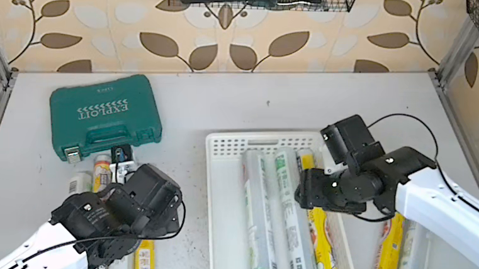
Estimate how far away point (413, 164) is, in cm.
60.1
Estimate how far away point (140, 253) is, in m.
0.883
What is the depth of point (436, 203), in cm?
54.5
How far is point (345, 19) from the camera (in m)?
1.129
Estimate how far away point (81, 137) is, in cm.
104.2
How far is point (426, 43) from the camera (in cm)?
119.2
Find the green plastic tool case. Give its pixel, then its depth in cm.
(77, 112), 108.4 cm
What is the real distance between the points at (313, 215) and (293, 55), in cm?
45.9
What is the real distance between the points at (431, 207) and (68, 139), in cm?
74.6
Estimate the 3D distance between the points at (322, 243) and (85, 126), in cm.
56.9
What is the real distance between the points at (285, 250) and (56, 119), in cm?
58.4
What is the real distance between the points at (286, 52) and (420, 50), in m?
0.351
